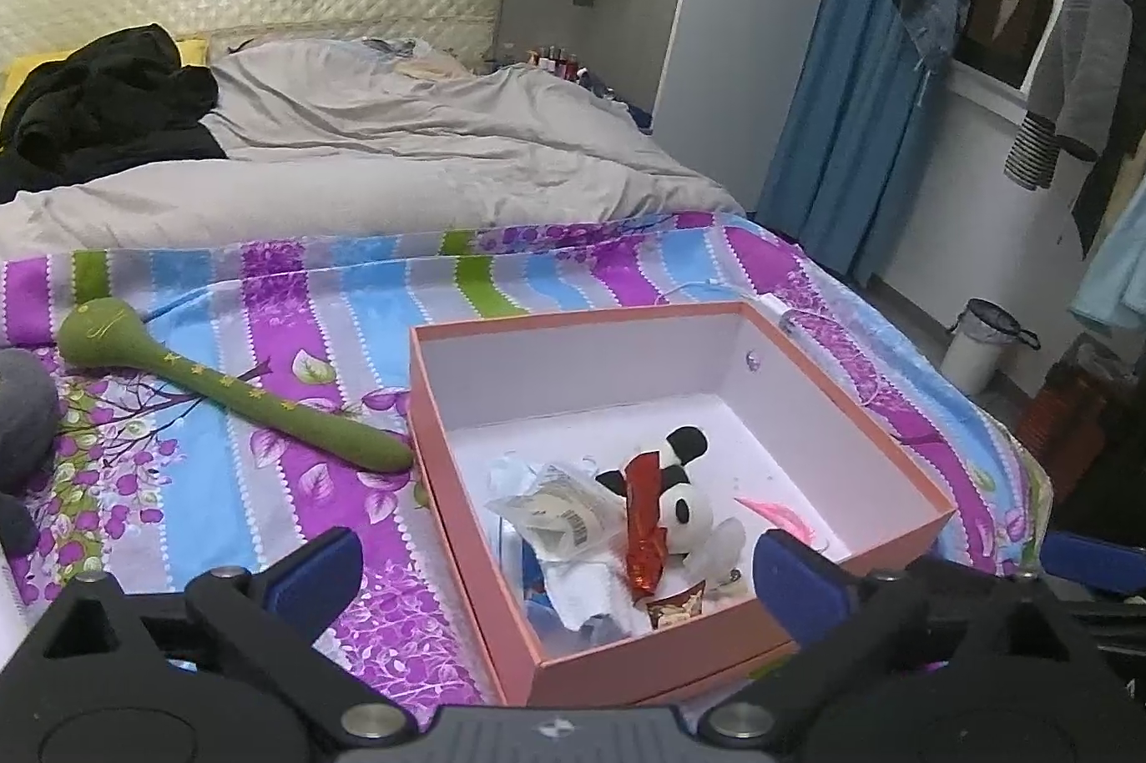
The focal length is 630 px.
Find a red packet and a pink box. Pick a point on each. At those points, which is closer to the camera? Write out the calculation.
Red packet: pixel (646, 538), depth ≈ 43.6 cm
Pink box: pixel (544, 388), depth ≈ 57.9 cm
Depths: 43.6 < 57.9
Closer: red packet
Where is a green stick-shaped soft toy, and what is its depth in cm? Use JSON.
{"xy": [103, 331], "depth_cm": 52.7}
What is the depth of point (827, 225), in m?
2.25
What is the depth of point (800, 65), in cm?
211.3
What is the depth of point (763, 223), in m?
2.51
